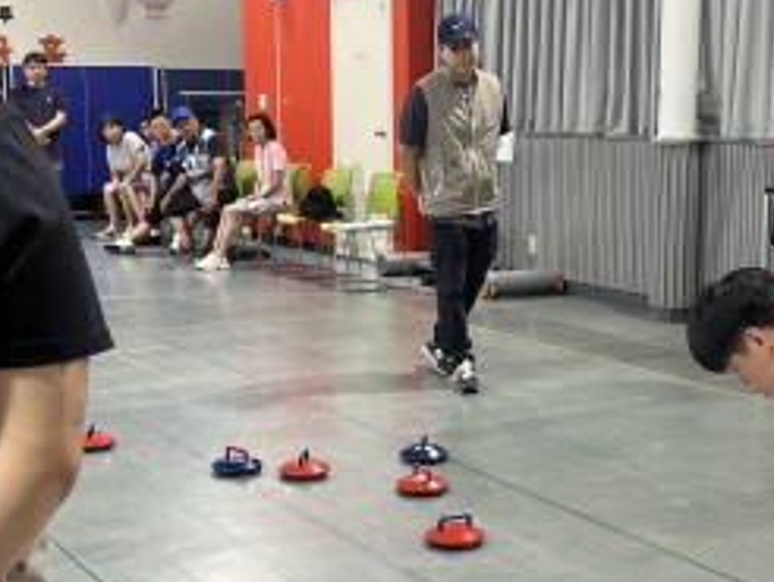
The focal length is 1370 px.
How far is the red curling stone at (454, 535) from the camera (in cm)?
402.0
